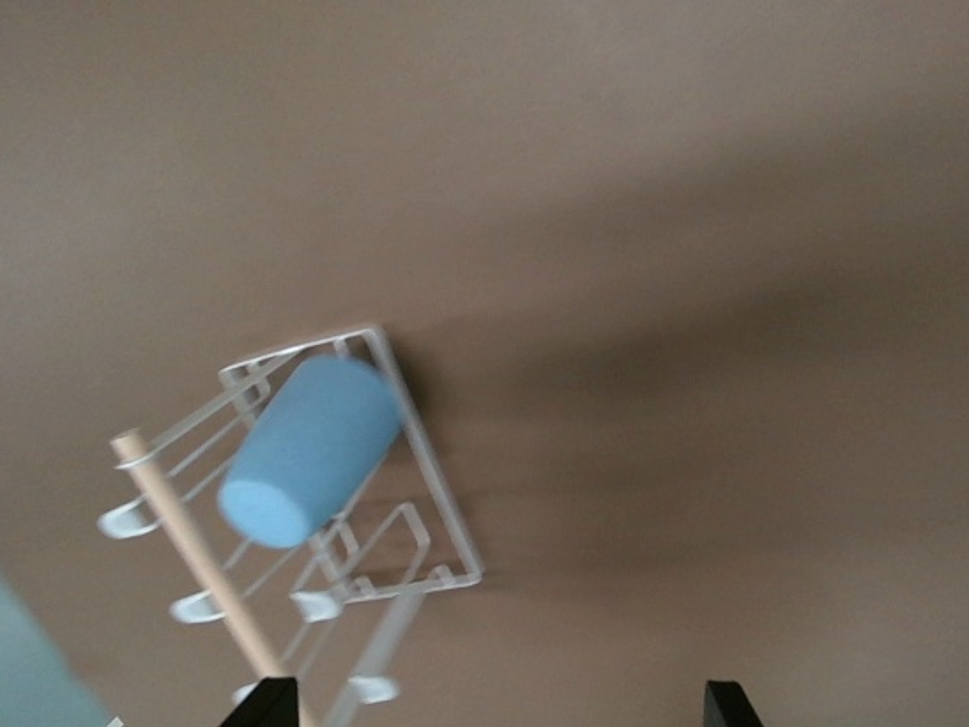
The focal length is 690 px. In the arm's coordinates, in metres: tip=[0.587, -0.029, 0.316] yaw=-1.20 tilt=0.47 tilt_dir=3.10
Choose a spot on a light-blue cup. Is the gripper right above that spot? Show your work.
Light-blue cup: at (320, 437)
Where the gripper would land: (628, 287)
Error right in the image: about -0.162 m
Error up in the image: about -0.059 m
Image right, in the arm's axes = (cos(yaw), sin(yaw)) = (cos(-1.20), sin(-1.20)) = (0.362, -0.932)
Image up, in the arm's axes = (-sin(yaw), cos(yaw)) = (0.932, 0.362)
Move = error right * image right + error up * image up = -0.162 * (0.362, -0.932) + (-0.059) * (0.932, 0.362) = (-0.114, 0.130) m
New position = tip + move = (0.587, -0.029) + (-0.114, 0.130) = (0.473, 0.101) m
Distance to move = sqrt((-0.114)^2 + 0.130^2) = 0.173 m
Lined up (within 0.02 m)? 0.173 >= 0.02, so no
